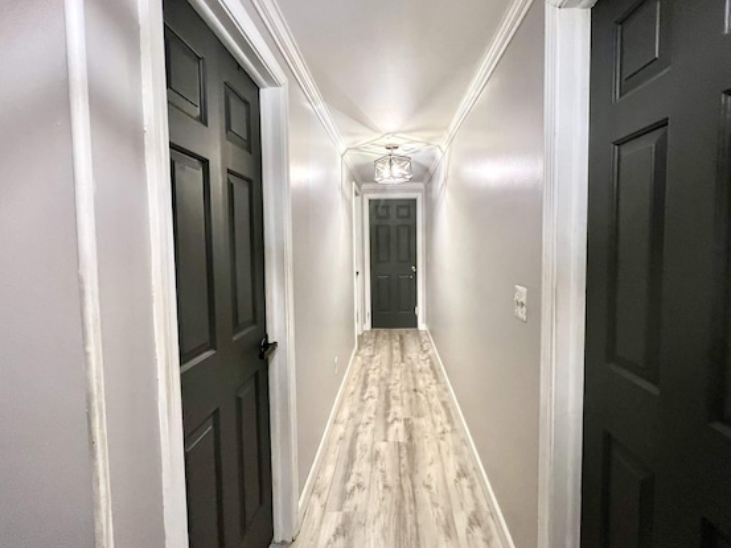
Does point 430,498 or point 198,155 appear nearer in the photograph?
point 198,155

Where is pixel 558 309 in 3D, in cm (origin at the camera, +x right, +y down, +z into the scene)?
(59, 11, 100)

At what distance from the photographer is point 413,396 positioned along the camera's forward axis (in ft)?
9.97

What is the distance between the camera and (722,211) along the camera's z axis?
0.54 meters

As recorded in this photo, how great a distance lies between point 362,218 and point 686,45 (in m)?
4.61

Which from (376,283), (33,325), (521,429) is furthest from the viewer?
(376,283)

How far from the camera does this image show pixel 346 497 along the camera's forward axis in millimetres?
1874

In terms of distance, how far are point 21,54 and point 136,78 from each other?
0.23 meters

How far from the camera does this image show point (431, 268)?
447 cm

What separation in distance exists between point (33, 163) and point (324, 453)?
219cm

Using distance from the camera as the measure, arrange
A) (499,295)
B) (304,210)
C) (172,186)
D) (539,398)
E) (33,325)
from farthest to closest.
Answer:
(304,210) > (499,295) > (539,398) > (172,186) > (33,325)

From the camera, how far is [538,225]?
3.62 ft

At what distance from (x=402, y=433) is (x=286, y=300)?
1.51 meters

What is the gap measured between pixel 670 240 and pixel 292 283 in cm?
135

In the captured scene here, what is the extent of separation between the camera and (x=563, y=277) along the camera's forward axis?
0.98 m

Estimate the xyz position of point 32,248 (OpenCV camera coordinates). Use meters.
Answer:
(-0.46, -0.04, 0.51)

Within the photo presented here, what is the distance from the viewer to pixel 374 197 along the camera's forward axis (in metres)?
5.19

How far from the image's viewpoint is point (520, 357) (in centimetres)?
131

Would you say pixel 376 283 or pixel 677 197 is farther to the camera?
pixel 376 283

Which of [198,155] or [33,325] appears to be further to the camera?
[198,155]

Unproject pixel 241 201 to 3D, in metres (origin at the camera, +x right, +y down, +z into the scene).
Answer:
(-0.46, -0.28, 1.30)

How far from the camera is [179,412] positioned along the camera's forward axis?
82 centimetres

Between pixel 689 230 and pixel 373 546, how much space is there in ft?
5.61
